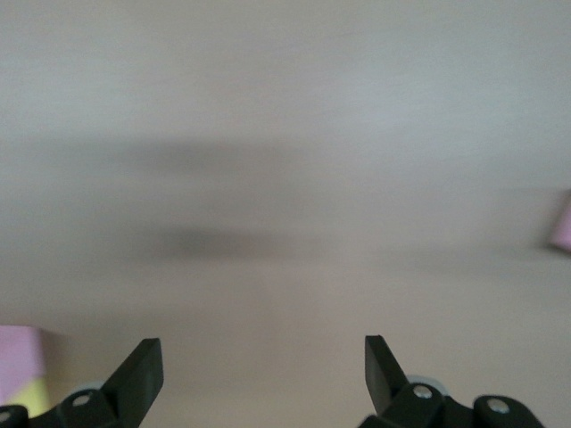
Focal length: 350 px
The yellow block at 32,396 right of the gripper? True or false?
false

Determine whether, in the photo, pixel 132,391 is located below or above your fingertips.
below

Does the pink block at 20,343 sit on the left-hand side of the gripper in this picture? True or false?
true

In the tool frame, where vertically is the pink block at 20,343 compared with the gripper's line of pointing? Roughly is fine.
down: 12 cm

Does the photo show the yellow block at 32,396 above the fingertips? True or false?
false

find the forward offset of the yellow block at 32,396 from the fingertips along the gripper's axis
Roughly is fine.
23 cm

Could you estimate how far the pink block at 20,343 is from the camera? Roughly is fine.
40 cm

